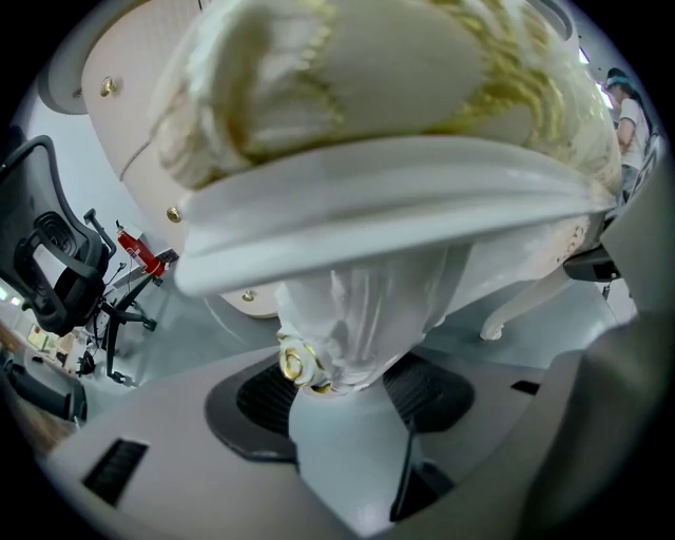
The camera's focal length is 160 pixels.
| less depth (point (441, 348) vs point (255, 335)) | point (441, 348) |
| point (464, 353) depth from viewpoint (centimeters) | 30.4 |
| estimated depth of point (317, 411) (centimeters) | 27.3 |
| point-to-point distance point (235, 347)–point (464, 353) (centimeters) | 61.5 |
